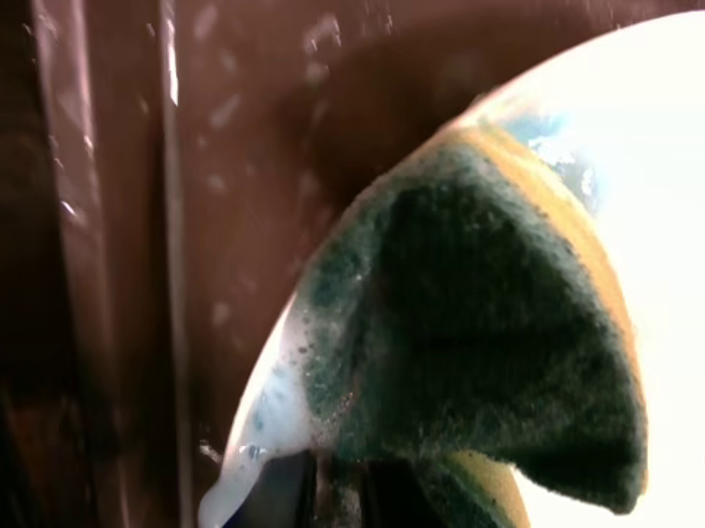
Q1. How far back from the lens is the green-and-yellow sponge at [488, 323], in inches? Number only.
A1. 3.8

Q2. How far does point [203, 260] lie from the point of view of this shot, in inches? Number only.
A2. 3.5

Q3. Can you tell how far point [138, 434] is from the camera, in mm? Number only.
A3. 83

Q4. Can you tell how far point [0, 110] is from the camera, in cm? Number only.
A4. 6.7

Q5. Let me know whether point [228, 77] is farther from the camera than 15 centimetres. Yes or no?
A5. No.

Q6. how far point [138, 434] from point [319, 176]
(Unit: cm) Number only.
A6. 5.7

